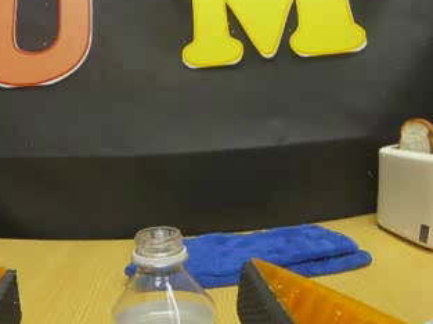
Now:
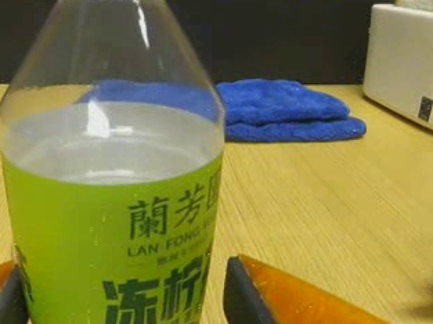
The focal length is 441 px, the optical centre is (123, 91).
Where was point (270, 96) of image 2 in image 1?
[291, 242]
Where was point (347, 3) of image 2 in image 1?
[359, 146]
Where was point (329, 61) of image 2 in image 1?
[348, 196]
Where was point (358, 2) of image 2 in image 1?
[368, 145]
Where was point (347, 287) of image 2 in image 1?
out of view
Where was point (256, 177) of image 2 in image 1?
hidden
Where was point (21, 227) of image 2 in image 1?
out of view
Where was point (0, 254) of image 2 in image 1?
out of view
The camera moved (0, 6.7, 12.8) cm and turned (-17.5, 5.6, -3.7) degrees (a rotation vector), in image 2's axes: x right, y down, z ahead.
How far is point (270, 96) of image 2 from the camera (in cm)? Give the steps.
In image 1: (291, 242)
Lens distortion: too large to triangulate
Estimated depth ≈ 48.4 cm
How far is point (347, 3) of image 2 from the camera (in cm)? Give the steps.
In image 1: (359, 146)
Lens distortion: too large to triangulate
Estimated depth ≈ 59.3 cm
